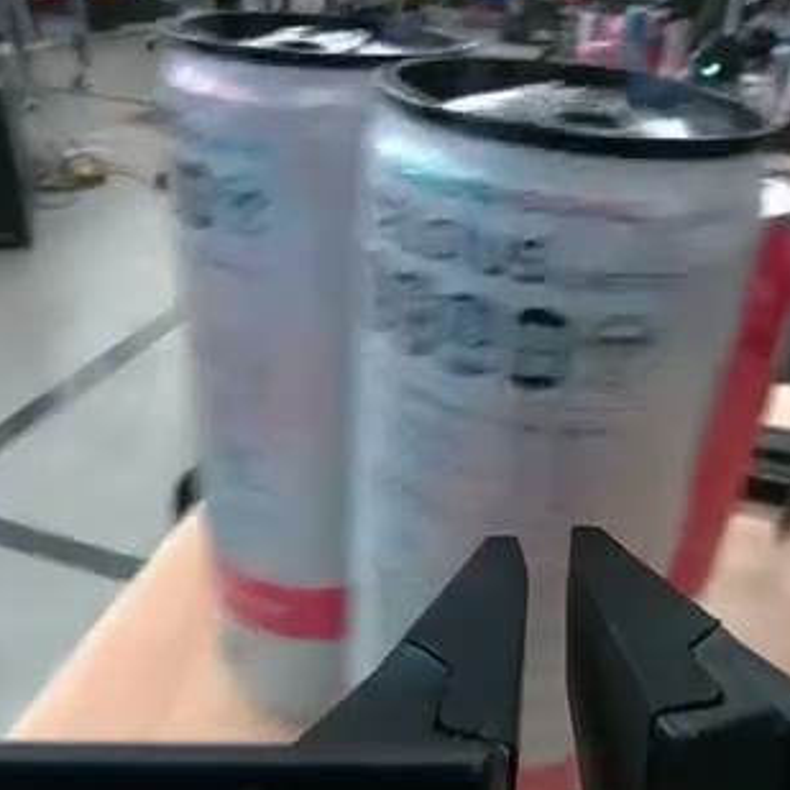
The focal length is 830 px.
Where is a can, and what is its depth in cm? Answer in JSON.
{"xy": [264, 75], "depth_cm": 13.2}
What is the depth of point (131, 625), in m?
0.230
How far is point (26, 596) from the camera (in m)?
1.550
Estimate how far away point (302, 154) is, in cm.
13.4
